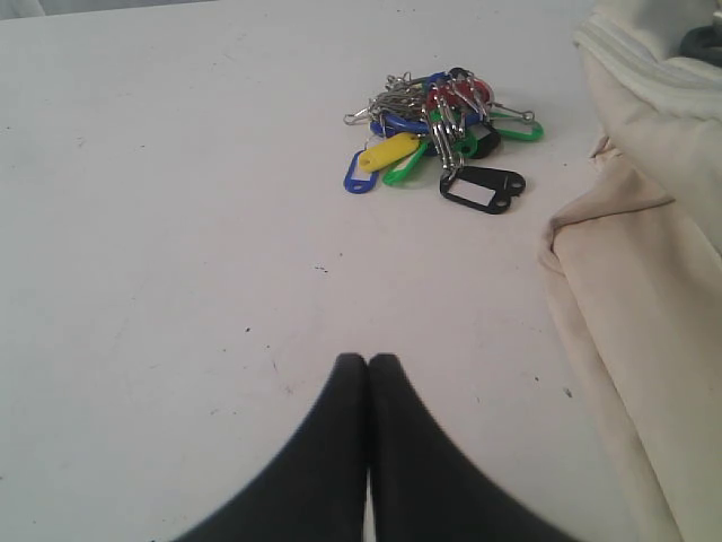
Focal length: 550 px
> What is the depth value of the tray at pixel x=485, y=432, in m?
I don't see any tray in this image.
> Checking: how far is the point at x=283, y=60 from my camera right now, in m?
About 0.534 meters.
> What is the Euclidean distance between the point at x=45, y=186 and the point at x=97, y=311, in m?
approx 0.146 meters
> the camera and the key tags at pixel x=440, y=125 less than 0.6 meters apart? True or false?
True
